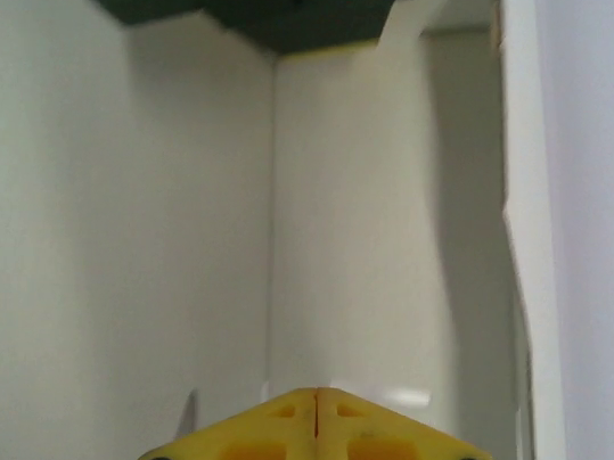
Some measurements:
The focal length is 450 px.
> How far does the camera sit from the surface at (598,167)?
48.9 cm
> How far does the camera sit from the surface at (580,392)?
53.4 cm
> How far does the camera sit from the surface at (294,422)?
7.4 cm
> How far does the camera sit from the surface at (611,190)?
48.3 cm
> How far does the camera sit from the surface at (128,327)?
15.4 cm
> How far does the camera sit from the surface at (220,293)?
18.0 cm
